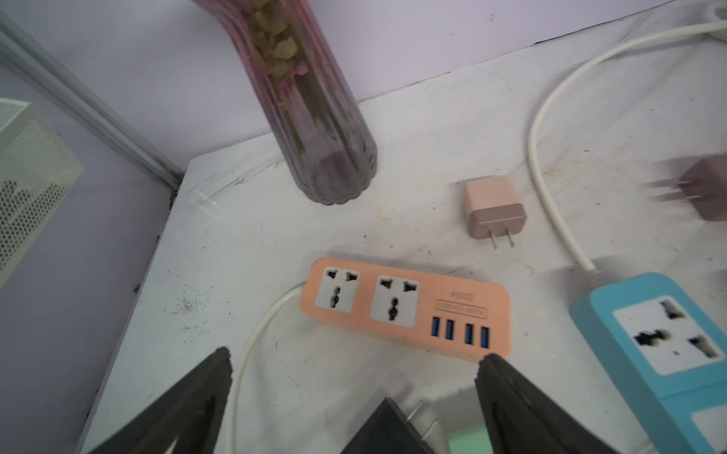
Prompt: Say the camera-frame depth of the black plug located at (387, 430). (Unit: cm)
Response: I'd estimate 16.2 centimetres.

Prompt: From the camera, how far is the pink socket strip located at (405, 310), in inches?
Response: It's 7.5 inches away.

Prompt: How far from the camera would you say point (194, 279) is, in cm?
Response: 31.0 centimetres or so.

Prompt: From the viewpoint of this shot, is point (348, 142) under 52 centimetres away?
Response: Yes

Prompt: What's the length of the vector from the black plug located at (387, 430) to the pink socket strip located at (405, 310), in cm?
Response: I get 7.1 centimetres.

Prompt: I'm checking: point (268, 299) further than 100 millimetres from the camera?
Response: Yes

